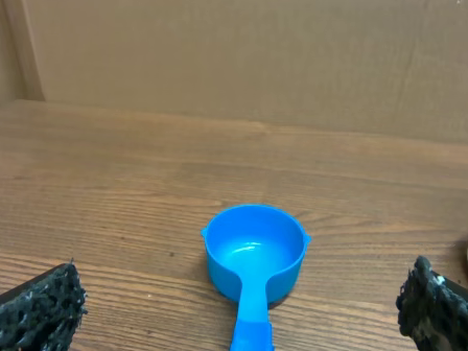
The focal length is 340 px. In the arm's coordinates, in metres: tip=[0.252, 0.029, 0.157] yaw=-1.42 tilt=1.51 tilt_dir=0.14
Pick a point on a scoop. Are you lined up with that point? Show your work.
Scoop: at (256, 239)
Spot straight below the gripper: below the picture
Offset right in the picture ≈ 0.017 m
Offset up in the picture ≈ 0.189 m
Picture right, in the arm's axes = (cos(yaw), sin(yaw)) = (cos(-1.42), sin(-1.42)) = (0.150, -0.989)
Picture up, in the arm's axes = (-sin(yaw), cos(yaw)) = (0.989, 0.150)
Move = offset right · picture right + offset up · picture up = 0.017 · (0.150, -0.989) + 0.189 · (0.989, 0.150) = (0.189, 0.012) m
Goal = tip + move = (0.252, 0.029) + (0.189, 0.012) = (0.441, 0.041) m
Distance to move = √(0.189² + 0.012²) = 0.189 m
Lined up (within 0.02 m)? 0.189 ≥ 0.02, so no
